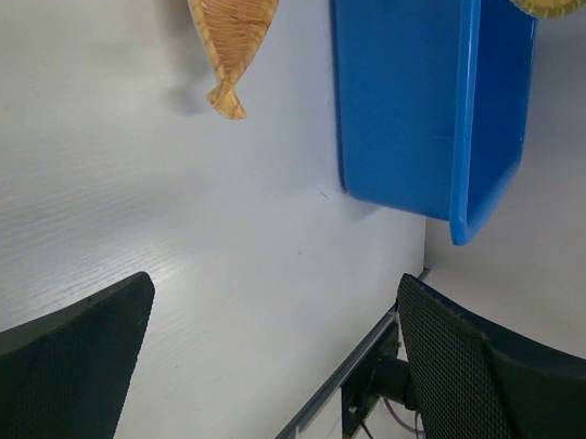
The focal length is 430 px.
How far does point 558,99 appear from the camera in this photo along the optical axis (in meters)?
0.65

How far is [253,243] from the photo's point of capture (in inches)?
14.97

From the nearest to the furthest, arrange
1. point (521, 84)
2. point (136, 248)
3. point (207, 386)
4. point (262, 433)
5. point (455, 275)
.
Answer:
point (136, 248) < point (207, 386) < point (262, 433) < point (521, 84) < point (455, 275)

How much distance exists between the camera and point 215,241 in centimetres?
33.9

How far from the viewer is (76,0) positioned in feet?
0.74

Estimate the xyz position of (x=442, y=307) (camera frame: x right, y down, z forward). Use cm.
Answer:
(3.8, 2.3, 10.9)

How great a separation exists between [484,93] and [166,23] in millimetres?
550

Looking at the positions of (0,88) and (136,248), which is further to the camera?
(136,248)

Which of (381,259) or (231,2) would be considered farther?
(381,259)

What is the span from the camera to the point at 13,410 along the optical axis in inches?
2.85

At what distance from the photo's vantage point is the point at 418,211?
1.462ft

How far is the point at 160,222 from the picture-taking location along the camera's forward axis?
292mm

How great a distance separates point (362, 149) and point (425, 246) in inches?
17.79

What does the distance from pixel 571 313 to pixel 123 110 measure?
0.80 meters

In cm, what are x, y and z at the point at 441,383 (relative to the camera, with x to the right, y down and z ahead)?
(3.6, 4.0, 10.2)

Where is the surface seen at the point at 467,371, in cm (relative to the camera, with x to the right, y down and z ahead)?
(3.6, 3.1, 8.7)

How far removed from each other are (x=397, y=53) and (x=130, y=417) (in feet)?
1.23

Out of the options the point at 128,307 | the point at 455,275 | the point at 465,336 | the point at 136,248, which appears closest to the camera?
the point at 465,336

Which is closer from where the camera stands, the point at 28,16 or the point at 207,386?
the point at 28,16

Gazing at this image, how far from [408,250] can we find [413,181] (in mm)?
342

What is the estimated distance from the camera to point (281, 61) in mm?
380

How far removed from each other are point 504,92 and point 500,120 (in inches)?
1.65

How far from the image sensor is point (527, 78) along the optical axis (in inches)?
24.93
